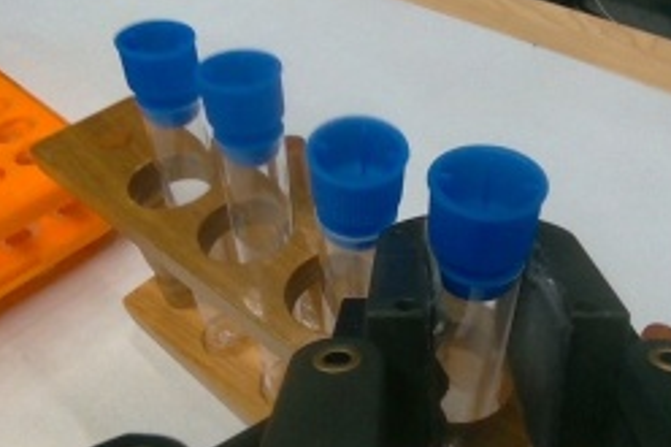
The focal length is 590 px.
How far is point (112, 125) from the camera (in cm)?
17.0
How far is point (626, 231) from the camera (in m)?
0.253
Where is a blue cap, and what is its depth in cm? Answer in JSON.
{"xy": [488, 180], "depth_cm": 7.1}
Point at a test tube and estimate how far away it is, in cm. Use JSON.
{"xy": [158, 41], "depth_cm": 12.6}
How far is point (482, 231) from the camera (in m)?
0.067
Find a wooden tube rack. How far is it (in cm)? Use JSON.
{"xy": [96, 158], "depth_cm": 15.9}
